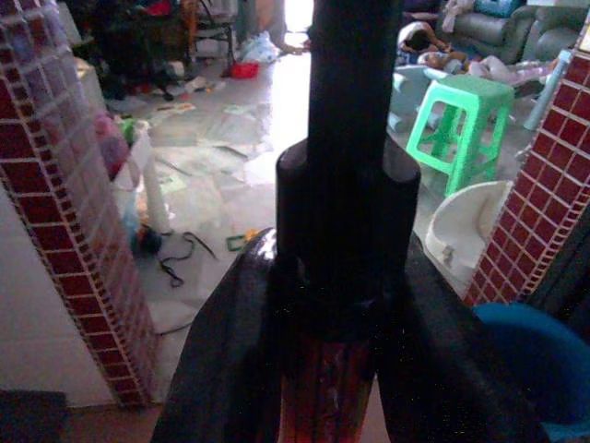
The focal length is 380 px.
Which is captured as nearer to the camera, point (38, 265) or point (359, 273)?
point (359, 273)

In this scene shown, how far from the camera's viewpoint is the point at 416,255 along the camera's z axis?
76 mm

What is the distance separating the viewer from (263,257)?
7.2 centimetres

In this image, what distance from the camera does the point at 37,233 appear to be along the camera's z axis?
0.537 metres

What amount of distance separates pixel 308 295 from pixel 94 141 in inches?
26.79

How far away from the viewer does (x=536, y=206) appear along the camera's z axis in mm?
812

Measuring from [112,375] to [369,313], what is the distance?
84.6 centimetres

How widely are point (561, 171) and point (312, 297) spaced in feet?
2.842

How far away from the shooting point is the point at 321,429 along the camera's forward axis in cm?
8.8

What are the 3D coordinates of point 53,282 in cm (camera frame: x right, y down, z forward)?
(-39.0, 9.9, 60.0)

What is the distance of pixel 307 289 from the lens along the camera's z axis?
66 millimetres

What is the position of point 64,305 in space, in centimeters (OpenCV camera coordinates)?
(-39.4, 14.3, 63.4)

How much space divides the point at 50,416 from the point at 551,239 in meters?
1.105

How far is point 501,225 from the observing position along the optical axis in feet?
2.994

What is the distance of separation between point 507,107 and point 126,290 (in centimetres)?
149.8

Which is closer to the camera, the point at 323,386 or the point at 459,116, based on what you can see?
the point at 323,386

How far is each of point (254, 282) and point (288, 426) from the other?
4.6 centimetres

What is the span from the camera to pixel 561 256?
31.25 inches

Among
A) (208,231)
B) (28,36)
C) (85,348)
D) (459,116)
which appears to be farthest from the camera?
(459,116)

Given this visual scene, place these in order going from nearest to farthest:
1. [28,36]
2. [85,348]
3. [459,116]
[28,36], [85,348], [459,116]

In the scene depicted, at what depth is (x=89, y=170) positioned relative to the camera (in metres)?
0.601

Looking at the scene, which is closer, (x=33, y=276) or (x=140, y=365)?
(x=33, y=276)

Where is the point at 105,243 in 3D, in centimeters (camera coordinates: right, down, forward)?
(-32.9, 3.8, 64.5)
